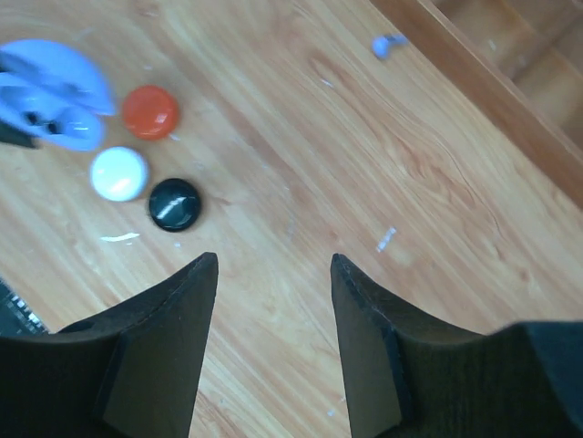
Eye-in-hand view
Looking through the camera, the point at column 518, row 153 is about 13 inches away.
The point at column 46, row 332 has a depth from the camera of 13 inches.
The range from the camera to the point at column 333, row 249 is 13 inches.
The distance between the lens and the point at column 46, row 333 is 13 inches.
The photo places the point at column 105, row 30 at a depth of 13 inches.
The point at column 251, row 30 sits 13 inches from the camera.
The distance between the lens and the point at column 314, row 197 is 13 inches.
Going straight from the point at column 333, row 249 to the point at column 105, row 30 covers 12 inches.
